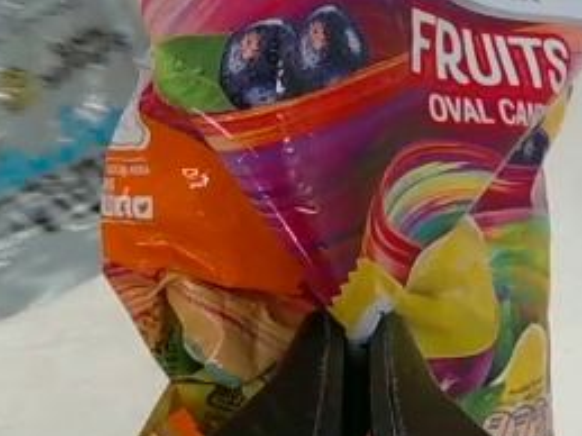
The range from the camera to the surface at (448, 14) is 14.0 cm.
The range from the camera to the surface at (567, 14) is 15.3 cm.
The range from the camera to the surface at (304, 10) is 13.1 cm.
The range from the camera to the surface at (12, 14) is 27.3 cm.
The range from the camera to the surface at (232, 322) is 13.5 cm.
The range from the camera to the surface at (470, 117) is 14.2 cm.
